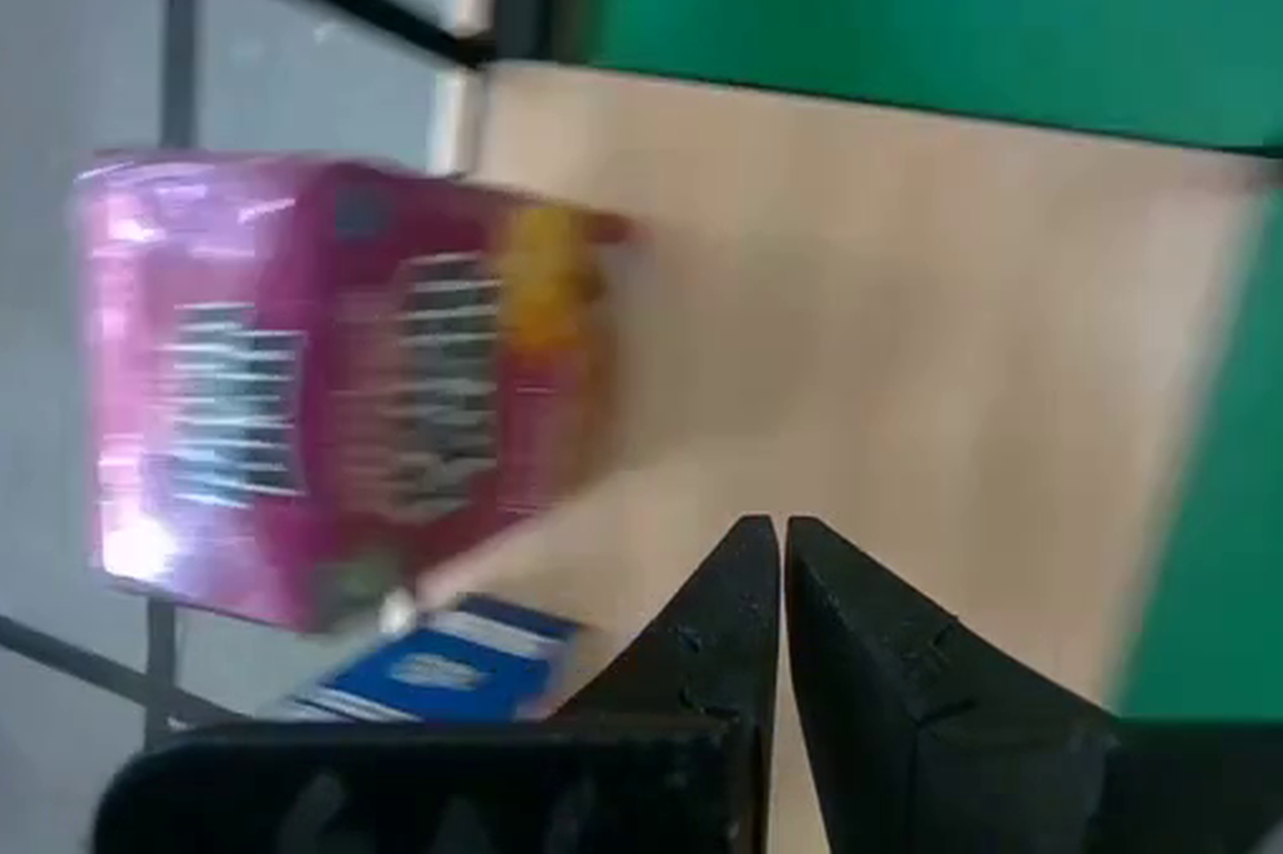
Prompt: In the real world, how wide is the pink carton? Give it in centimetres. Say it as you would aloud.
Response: Seven centimetres.

